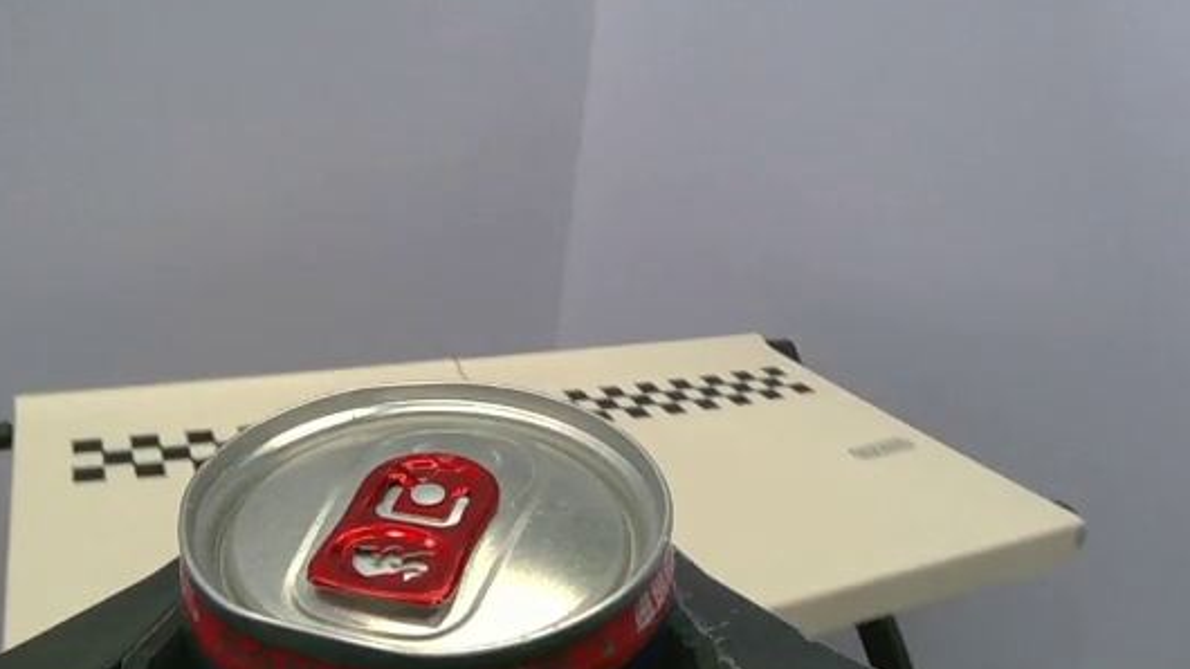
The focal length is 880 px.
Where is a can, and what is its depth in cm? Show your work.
Position in the image: (425, 571)
Edge pixels: (196, 646), (658, 646)
Size in the image = 658 − 196 = 462 px
Actual size ≈ 4.8 cm
Distance = focal length × actual size ÷ size in the image = 880 × 4.8 ÷ 462 = 9.1 cm
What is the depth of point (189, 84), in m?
0.60
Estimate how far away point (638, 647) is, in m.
0.09
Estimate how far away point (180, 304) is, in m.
0.65
